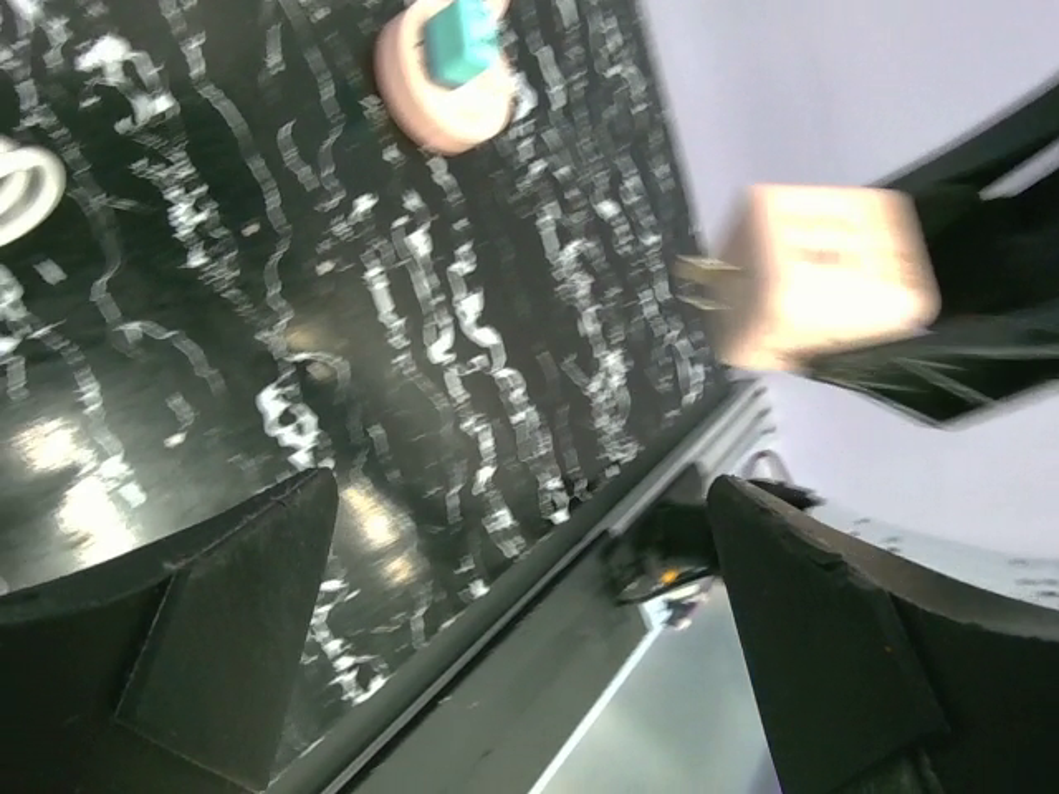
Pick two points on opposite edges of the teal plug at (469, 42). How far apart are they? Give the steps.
Actual size ≈ 4.7 cm
Endpoints: (426, 48), (497, 39)
Size in pixels = √((497 - 426)² + (48 - 39)²) = 72 px
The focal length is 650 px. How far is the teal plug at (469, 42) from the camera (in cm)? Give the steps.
Depth = focal length · actual size / size in pixels = 650 · 4.7 / 72 = 42.4 cm
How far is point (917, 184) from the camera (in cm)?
25.6
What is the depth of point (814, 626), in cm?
9.5
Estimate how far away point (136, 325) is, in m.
0.32
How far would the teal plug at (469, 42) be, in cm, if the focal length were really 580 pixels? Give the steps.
Depth = focal length · actual size / size in pixels = 580 · 4.7 / 72 = 37.9 cm
